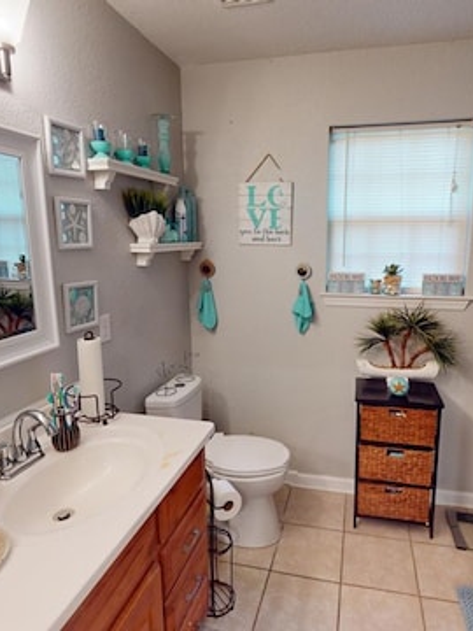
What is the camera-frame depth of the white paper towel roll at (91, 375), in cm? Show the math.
Edge pixels: (88, 331), (94, 419)
Actual size parallel to the image plane: about 30.8 cm
Apparent size = sqrt((94 - 88)^2 + (419 - 331)^2) = 88 px
Focal length: about 420 px
Distance from the camera = focal length * actual size / apparent size = 420 * 30.8 / 88 = 147.0 cm
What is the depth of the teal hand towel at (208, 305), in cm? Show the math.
Edge pixels: (204, 279), (210, 332)
Actual size parallel to the image plane: about 32.0 cm
Apparent size = sqrt((210 - 204)^2 + (332 - 279)^2) = 53 px
Distance from the camera = focal length * actual size / apparent size = 420 * 32.0 / 53 = 253.6 cm
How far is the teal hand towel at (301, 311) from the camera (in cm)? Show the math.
Edge pixels: (300, 281), (304, 334)
Actual size parallel to the image plane: about 29.6 cm
Apparent size = sqrt((304 - 300)^2 + (334 - 281)^2) = 53 px
Distance from the camera = focal length * actual size / apparent size = 420 * 29.6 / 53 = 234.6 cm
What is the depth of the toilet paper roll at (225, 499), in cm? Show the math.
Edge pixels: (223, 478), (226, 522)
Actual size parallel to the image plane: about 18.0 cm
Apparent size = sqrt((226 - 223)^2 + (522 - 478)^2) = 44 px
Distance from the camera = focal length * actual size / apparent size = 420 * 18.0 / 44 = 171.8 cm
